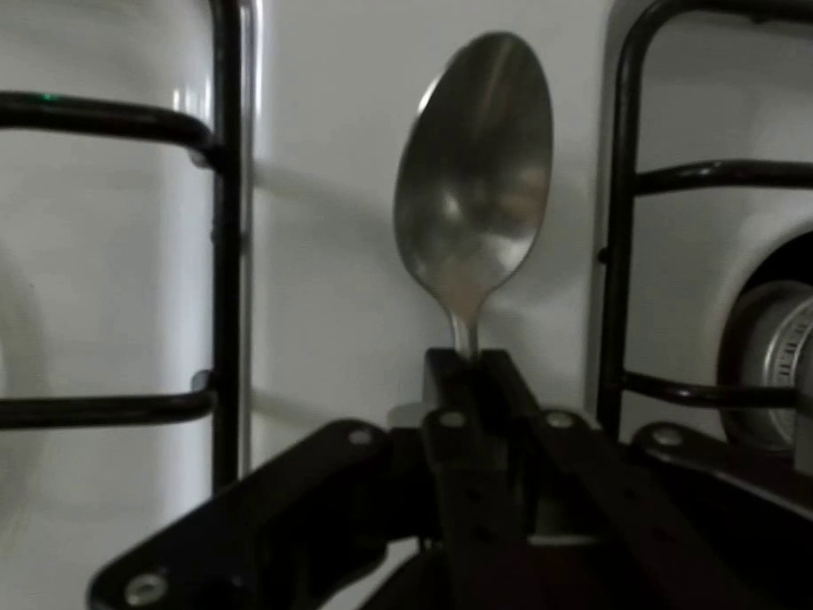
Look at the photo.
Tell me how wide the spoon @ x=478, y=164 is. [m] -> 0.038 m
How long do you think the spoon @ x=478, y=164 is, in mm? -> 64 mm
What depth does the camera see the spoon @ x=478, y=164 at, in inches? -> 6.3 in
